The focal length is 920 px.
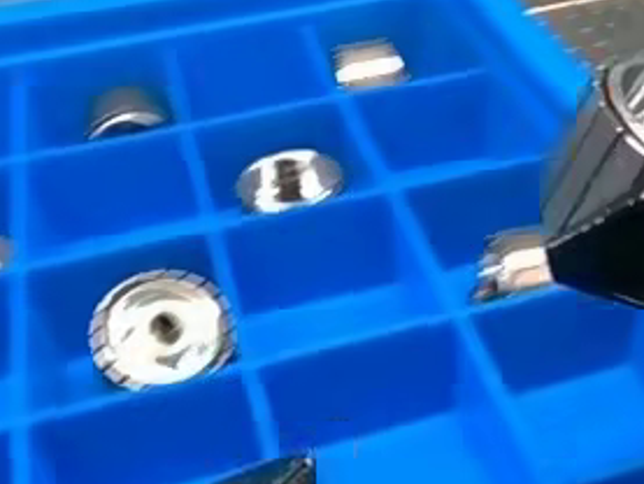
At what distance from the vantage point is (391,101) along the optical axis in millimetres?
295

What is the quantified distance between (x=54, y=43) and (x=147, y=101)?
0.110 feet

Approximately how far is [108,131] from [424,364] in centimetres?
13.3

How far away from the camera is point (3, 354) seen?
9.92 inches

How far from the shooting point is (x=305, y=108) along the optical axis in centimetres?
28.7

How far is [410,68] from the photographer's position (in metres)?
0.347

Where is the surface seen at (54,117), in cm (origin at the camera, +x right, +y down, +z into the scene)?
(-8.4, -3.8, 31.1)

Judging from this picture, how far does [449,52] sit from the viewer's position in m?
0.325

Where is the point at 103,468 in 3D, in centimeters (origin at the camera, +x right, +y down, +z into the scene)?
(-5.0, 5.3, 21.4)

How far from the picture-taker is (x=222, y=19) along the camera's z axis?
1.057 ft

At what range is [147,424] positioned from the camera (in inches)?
8.35

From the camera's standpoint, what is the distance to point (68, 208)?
0.284 metres

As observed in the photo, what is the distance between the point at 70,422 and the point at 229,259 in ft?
0.217

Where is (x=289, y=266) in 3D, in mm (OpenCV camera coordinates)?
(-9, 8, 263)

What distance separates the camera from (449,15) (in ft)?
1.059
